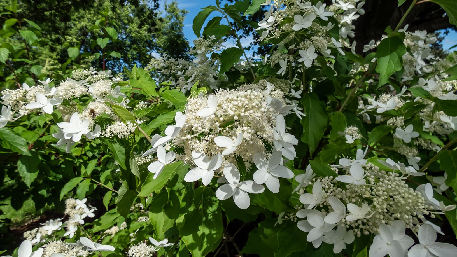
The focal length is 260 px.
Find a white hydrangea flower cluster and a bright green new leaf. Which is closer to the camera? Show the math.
White hydrangea flower cluster: at (230, 140), depth ≈ 22.3 cm
Bright green new leaf: at (389, 57), depth ≈ 35.0 cm
Comparison: 22.3 < 35.0
Closer to the camera: white hydrangea flower cluster
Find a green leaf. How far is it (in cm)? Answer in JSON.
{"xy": [313, 121], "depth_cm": 39.4}
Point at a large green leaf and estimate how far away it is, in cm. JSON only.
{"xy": [202, 223], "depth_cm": 27.3}
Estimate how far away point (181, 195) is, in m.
0.284
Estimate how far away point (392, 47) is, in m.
0.354
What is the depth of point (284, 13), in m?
0.361
